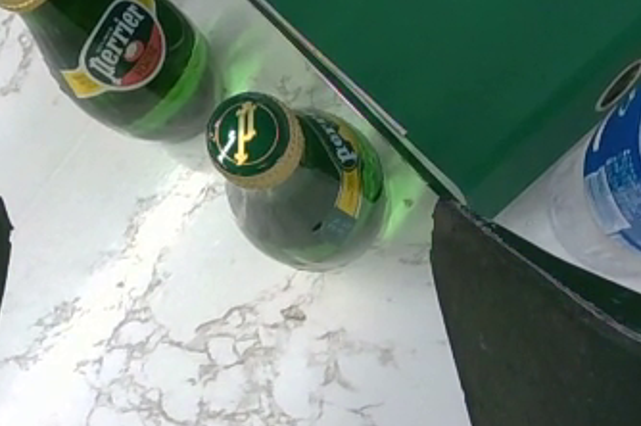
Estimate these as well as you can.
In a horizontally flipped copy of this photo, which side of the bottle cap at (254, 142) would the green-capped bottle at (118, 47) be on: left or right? right
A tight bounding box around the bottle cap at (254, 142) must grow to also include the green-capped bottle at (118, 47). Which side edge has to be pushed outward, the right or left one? left
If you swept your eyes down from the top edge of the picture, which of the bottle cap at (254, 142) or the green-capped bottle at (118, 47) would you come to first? the green-capped bottle
